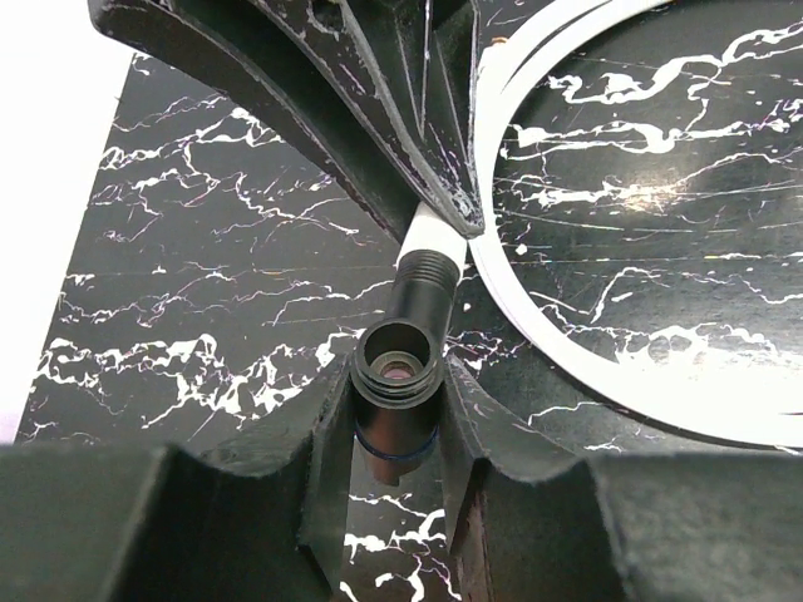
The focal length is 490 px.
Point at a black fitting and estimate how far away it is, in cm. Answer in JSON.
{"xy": [397, 366], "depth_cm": 12.8}
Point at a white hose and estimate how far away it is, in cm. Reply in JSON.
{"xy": [729, 413], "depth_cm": 22.9}
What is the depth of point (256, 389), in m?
0.350
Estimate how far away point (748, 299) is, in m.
0.247
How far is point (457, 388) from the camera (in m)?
0.116
